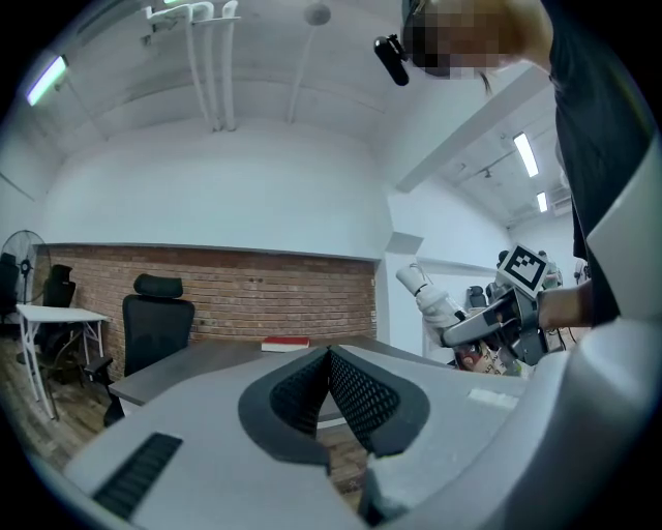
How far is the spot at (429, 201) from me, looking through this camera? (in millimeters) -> 2006 mm from the camera.
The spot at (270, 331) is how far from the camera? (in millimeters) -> Close to 1172 mm.
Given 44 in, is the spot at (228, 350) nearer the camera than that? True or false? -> true
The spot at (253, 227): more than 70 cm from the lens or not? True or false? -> true
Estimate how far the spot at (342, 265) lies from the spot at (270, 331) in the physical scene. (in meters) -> Around 0.873 m, point to point.
